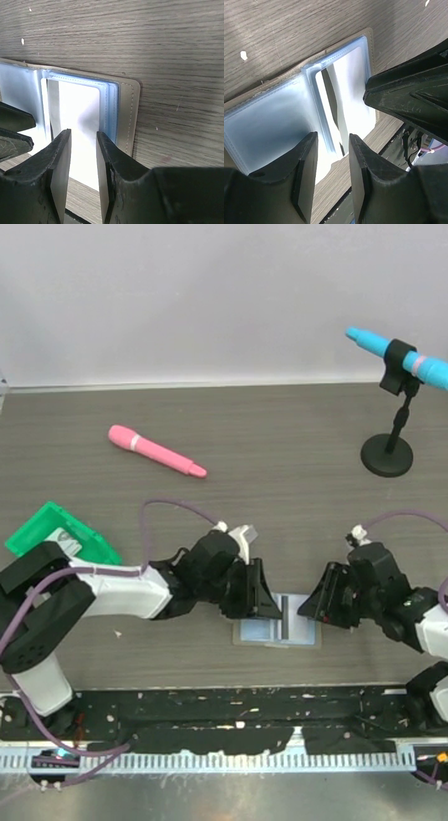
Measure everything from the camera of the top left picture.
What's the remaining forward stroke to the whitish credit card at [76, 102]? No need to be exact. About 2 cm, forward only.
